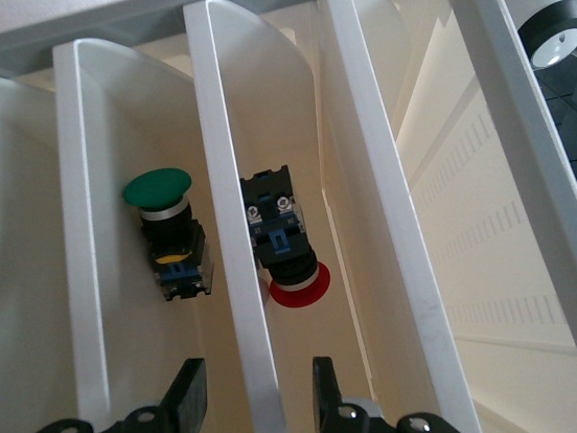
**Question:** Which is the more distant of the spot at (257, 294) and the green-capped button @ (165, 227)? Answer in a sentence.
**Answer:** It would be the green-capped button @ (165, 227).

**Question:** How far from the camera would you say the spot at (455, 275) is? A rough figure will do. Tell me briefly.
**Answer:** Roughly 0.28m.

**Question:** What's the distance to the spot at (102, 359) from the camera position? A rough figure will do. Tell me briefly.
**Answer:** Around 0.16m.

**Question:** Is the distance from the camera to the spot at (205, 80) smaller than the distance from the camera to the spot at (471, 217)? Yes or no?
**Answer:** yes

